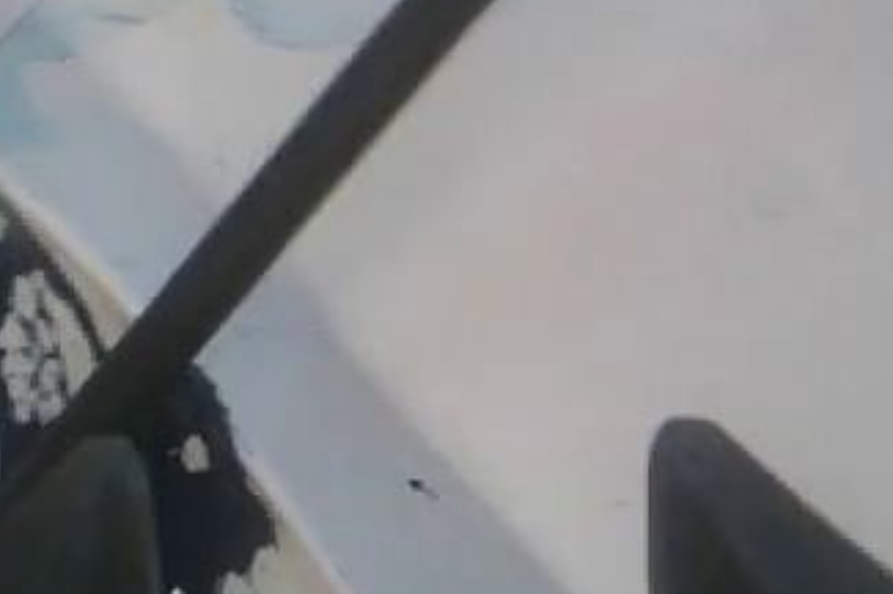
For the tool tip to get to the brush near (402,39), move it 1 cm right, 2 cm up and 11 cm forward.
